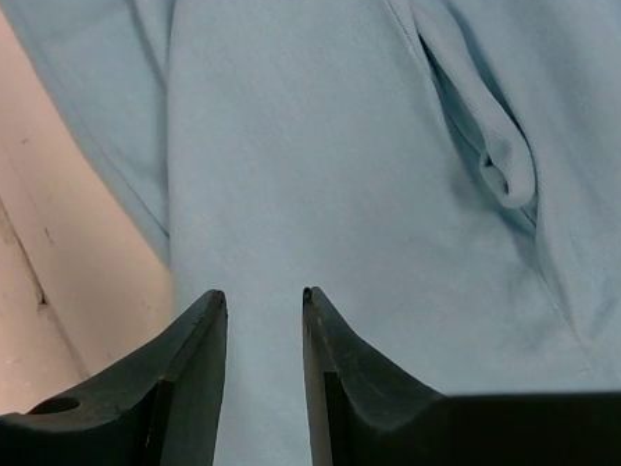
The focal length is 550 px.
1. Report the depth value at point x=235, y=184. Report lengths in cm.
29.1 cm
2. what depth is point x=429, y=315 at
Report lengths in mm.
281 mm
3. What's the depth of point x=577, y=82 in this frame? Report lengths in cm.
29.1 cm
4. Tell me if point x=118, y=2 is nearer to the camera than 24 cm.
no
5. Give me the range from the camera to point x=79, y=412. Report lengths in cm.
6.9 cm
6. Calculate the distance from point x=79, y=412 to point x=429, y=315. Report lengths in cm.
23.1 cm
